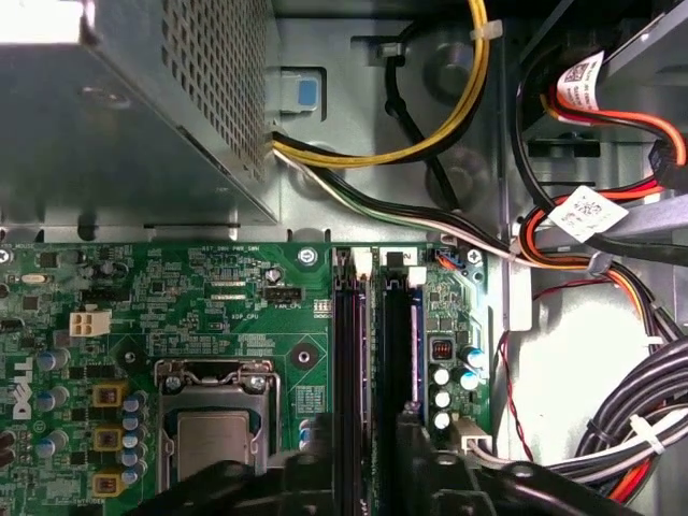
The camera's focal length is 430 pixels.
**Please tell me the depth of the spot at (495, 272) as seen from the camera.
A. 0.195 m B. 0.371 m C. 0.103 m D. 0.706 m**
A. 0.195 m

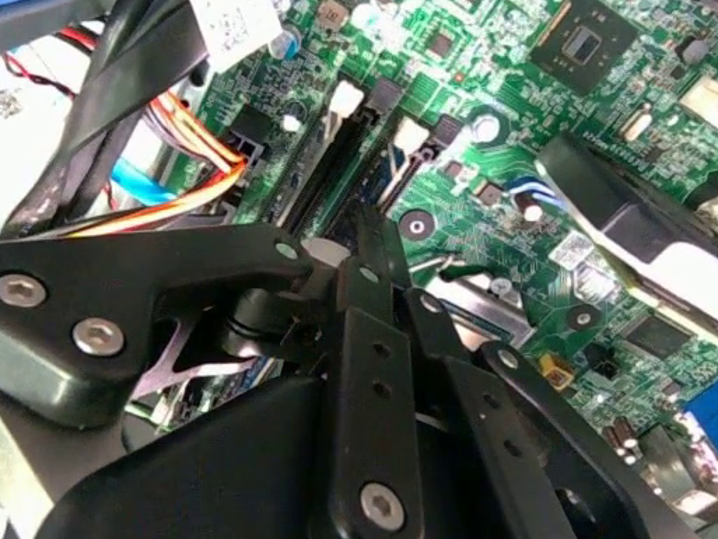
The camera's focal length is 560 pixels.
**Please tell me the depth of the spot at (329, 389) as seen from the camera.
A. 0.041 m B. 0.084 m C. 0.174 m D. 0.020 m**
B. 0.084 m

